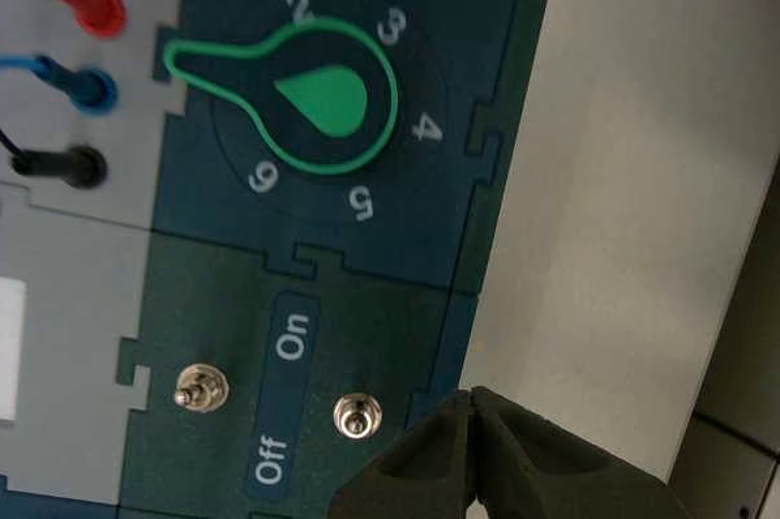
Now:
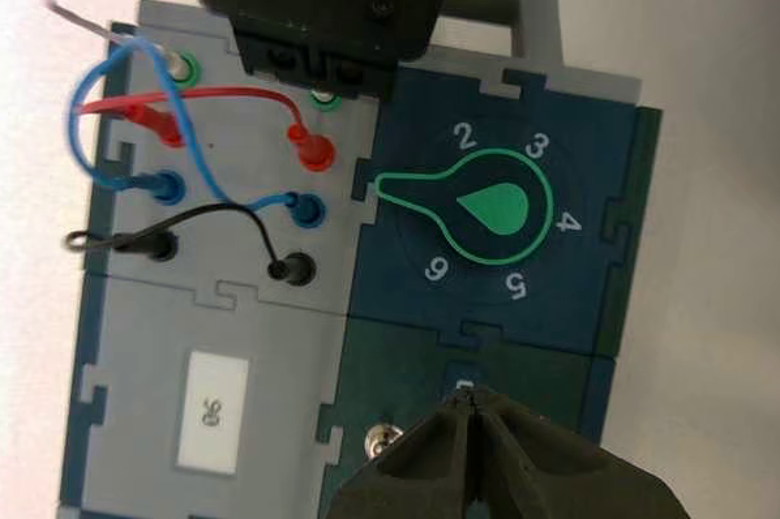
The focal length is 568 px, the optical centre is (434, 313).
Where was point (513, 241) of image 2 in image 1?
[348, 144]
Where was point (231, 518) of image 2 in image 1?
[11, 472]
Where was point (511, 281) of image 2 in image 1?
[356, 197]
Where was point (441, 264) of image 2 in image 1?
[269, 171]
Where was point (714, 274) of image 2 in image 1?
[610, 207]
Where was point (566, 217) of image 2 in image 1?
[425, 120]
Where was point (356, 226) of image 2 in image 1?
[160, 116]
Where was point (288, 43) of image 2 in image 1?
moved
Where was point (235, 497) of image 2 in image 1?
[15, 448]
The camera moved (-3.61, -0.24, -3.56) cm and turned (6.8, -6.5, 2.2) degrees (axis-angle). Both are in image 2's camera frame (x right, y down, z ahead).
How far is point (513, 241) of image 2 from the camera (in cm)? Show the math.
In image 1: (348, 144)
Lens distortion: small
Corrected for the turn = (348, 144) rotated by (-6.8, 6.5, -2.2) degrees = (410, 219)
Parallax in x = 410 - 513 = -103 px
Pixels from centre = 410 - 434 = -24 px
Depth = (focal length * move right - pixels from centre * move ahead) / parallax = (568 * (-3.61) - (-24) * (-3.56)) / (-103) = (-2050.48 - 85.44) / (-103) = -2135.92 / (-103) = 20.7 cm
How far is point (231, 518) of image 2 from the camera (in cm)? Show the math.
In image 1: (11, 472)
Lens distortion: small
Corrected for the turn = (11, 472) rotated by (-6.8, 6.5, -2.2) degrees = (96, 547)
Parallax in x = 96 - 231 = -135 px
Pixels from centre = 96 - 434 = -338 px
Depth = (focal length * move right - pixels from centre * move ahead) / parallax = (568 * (-3.61) - (-338) * (-3.56)) / (-135) = (-2050.48 - 1203.28) / (-135) = -3253.76 / (-135) = 24.1 cm
